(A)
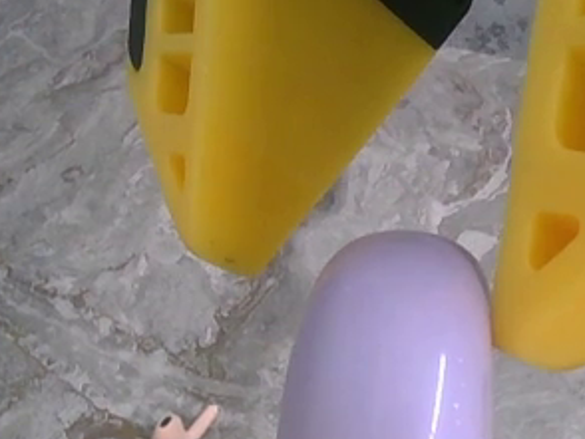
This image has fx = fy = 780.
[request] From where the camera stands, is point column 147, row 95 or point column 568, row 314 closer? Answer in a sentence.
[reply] Of point column 147, row 95 and point column 568, row 314, the camera is closer to point column 568, row 314.
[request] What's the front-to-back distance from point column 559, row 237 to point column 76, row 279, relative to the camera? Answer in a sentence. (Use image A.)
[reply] Point column 76, row 279 is more remote from the camera than point column 559, row 237 by 0.328 m.
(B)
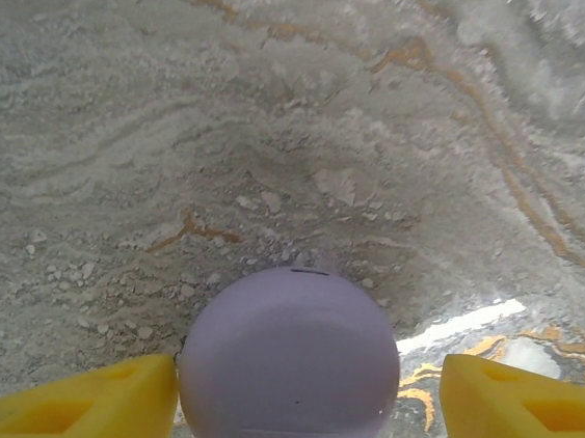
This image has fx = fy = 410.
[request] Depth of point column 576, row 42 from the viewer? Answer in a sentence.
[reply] The distance from the camera to point column 576, row 42 comes out to 0.095 m.
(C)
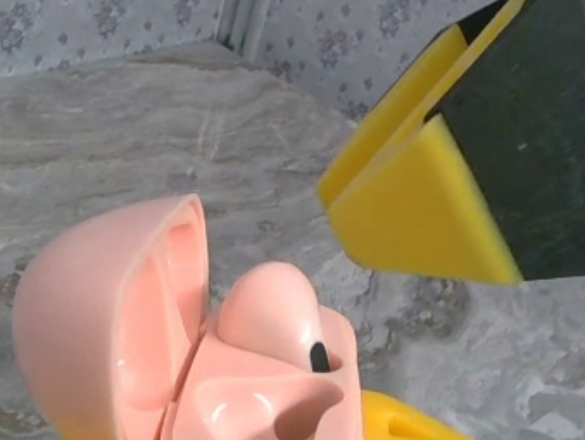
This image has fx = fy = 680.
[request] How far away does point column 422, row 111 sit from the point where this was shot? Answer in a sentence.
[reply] The range from the camera to point column 422, row 111 is 0.143 m.
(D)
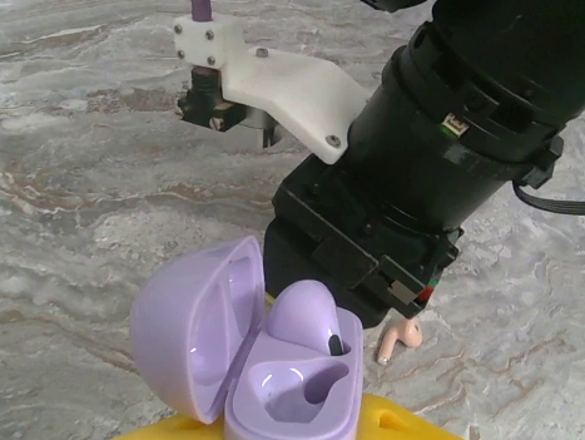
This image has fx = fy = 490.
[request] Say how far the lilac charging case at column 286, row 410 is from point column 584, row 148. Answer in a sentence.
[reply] The distance of the lilac charging case at column 286, row 410 from point column 584, row 148 is about 0.489 m.
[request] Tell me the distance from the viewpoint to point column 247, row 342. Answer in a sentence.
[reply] As far as I can tell, point column 247, row 342 is 0.091 m from the camera.
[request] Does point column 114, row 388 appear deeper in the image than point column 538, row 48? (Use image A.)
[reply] Yep.
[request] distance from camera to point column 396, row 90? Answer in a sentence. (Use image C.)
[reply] The distance from the camera to point column 396, row 90 is 0.195 m.
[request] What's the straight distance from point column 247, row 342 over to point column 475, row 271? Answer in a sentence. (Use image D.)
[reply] The Euclidean distance from point column 247, row 342 to point column 475, row 271 measures 0.259 m.
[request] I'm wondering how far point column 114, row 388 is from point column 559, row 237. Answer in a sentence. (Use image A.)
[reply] Point column 114, row 388 lies at a distance from point column 559, row 237 of about 0.309 m.
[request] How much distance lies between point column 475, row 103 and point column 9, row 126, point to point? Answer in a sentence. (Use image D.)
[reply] Measured point to point, point column 475, row 103 and point column 9, row 126 are 0.274 m apart.
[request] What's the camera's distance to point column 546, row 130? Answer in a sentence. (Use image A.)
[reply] Point column 546, row 130 has a depth from the camera of 0.076 m.
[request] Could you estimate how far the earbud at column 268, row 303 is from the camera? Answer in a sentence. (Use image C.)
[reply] The earbud at column 268, row 303 sits 0.085 m from the camera.
